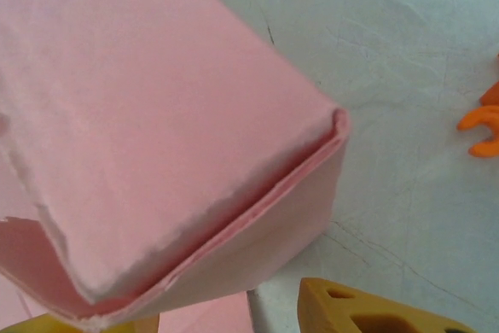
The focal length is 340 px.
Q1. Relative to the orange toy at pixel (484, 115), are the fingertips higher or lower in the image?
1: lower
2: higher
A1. 1

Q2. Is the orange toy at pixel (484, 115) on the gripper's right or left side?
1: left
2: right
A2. 2

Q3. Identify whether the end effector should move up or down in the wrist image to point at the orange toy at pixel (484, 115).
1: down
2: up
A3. 2

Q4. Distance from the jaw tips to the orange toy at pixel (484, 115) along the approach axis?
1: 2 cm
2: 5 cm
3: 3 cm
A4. 2

